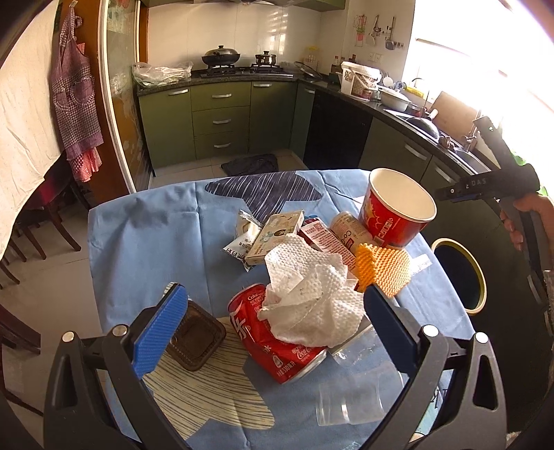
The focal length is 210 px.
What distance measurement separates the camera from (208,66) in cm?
149.2

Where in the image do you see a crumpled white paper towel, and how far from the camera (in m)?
(308, 294), 0.176 m

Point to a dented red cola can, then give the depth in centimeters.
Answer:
(277, 343), 18.4 centimeters

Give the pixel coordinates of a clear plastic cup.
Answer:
[353,398]

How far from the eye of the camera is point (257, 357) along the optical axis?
19.3cm

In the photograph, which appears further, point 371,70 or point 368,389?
point 371,70

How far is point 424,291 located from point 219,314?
33.5 centimetres

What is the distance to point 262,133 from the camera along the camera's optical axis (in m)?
1.752

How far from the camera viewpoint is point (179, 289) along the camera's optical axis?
101 millimetres

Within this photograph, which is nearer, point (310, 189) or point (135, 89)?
point (310, 189)

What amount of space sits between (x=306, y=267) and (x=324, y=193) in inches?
8.99

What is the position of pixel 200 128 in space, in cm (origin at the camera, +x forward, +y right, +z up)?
(150.4, -59.2, 79.2)

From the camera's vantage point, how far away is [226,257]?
0.315 m

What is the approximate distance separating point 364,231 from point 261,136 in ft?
5.538

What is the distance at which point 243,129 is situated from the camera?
1.654 m

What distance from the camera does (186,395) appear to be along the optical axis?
0.569 feet

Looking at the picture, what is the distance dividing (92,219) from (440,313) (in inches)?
26.84

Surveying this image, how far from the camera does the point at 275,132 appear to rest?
178.9cm

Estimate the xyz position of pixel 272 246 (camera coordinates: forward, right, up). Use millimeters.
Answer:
(271, -3, -25)
